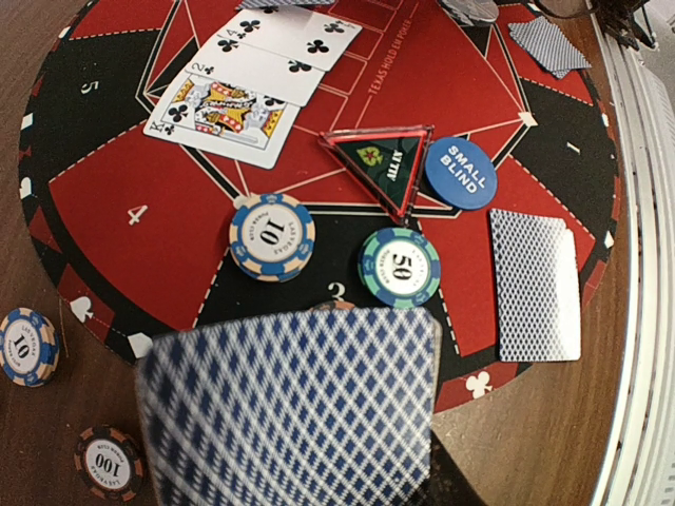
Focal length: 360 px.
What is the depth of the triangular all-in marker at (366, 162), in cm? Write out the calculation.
Actual size ≈ 5.1 cm
Opposite edges: (331, 153), (420, 176)
Size in pixels = √((420 - 331)² + (176 - 153)²) = 92 px
Depth = focal length × actual size / size in pixels = 360 × 5.1 / 92 = 20.0 cm
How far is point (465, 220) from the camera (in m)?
0.193
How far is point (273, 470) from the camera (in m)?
0.047
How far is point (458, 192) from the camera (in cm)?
19.4
